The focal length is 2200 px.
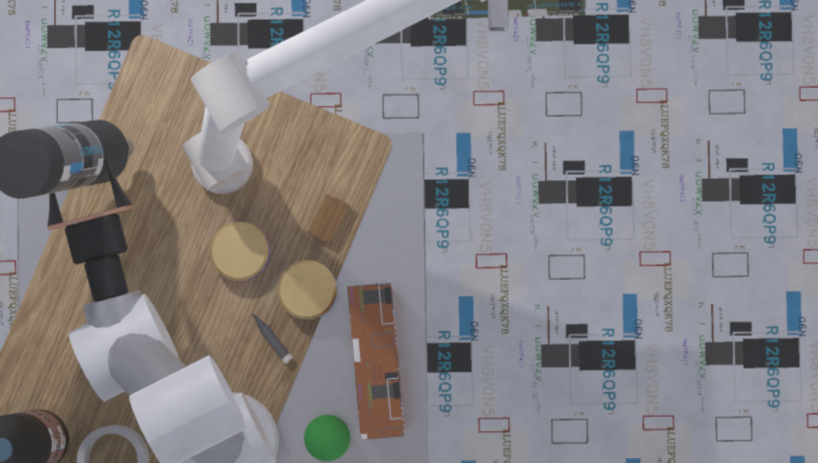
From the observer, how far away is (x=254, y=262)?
3.155 meters

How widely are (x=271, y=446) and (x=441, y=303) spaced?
2.518 ft

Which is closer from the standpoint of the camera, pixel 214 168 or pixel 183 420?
pixel 183 420

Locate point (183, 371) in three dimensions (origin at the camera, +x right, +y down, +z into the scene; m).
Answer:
(-0.286, 0.178, 2.800)

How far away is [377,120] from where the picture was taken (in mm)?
3860

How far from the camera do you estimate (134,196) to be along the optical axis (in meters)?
3.195

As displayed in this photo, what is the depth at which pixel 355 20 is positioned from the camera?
2.602m

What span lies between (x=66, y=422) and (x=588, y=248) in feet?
3.539

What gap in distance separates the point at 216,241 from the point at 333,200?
0.178 m

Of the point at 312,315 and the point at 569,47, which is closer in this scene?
the point at 312,315

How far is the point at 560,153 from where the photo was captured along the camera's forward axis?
3.857 metres

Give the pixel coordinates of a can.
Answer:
(239, 251)

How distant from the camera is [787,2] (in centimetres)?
387.1

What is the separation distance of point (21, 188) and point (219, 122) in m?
0.399

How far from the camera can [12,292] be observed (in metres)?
3.845

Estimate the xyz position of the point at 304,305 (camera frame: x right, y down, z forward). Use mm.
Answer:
(-150, 106, 3152)

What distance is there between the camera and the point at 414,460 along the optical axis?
3.178 meters

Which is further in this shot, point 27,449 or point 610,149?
point 610,149

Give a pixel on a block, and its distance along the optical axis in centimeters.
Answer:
(328, 218), 317.4 centimeters
